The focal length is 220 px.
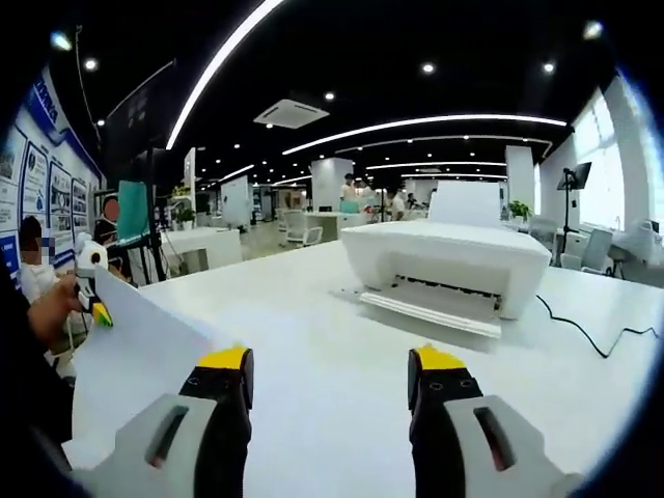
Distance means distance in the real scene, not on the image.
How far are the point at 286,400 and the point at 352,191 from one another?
443.3 cm

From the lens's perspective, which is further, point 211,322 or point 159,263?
point 159,263

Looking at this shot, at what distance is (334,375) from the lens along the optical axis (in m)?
0.242

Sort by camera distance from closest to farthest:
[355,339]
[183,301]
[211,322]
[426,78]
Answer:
[355,339] < [211,322] < [183,301] < [426,78]

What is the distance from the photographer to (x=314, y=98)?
2.750m

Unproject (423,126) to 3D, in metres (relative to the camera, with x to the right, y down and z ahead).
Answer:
(2.057, -2.792, 3.921)

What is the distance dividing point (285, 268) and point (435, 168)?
5.489 meters

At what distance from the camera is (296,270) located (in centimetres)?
68.5

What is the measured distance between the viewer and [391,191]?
404.9 cm

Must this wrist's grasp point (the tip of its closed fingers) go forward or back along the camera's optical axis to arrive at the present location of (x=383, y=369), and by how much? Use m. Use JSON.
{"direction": "forward", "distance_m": 0.117}

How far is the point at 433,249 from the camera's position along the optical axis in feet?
1.100

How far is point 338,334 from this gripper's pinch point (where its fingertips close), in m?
0.221

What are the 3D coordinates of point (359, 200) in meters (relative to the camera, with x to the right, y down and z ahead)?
(0.586, -1.050, 4.327)

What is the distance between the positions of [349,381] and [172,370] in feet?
0.805

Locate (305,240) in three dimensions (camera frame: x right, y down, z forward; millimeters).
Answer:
(-394, -194, 3429)

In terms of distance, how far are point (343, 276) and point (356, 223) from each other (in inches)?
127.58

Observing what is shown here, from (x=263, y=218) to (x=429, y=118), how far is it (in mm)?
4274

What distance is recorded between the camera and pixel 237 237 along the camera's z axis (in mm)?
2085

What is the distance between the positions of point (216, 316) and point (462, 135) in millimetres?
5421

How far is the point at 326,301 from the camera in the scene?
459mm

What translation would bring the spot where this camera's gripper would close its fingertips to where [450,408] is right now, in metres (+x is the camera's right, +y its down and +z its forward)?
(0.028, -0.005, -0.078)

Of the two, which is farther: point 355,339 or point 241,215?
point 241,215

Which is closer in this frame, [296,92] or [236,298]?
[236,298]

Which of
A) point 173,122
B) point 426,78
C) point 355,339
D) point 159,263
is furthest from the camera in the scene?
point 173,122

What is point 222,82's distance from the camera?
2057mm

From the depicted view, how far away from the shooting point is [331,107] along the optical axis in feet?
9.863

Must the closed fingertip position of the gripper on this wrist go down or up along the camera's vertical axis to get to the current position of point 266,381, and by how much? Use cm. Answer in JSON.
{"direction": "down", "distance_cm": 10.3}
